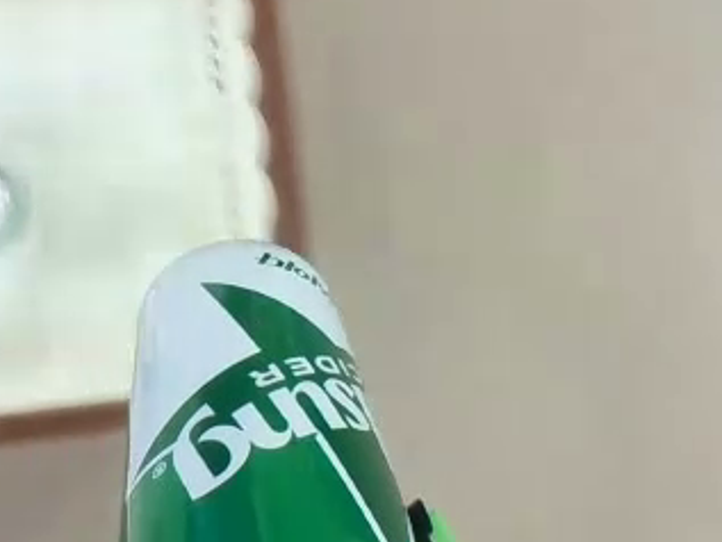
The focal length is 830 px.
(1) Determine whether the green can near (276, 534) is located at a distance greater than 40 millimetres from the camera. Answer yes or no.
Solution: Yes.
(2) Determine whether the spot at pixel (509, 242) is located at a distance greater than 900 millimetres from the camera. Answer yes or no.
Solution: No.
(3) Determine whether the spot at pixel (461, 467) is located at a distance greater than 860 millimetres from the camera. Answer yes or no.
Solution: No.
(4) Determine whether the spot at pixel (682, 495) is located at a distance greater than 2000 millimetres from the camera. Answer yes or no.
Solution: No.
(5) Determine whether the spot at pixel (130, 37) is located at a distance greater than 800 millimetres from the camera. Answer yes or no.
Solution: No.
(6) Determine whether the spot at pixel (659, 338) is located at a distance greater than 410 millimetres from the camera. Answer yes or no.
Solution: Yes.
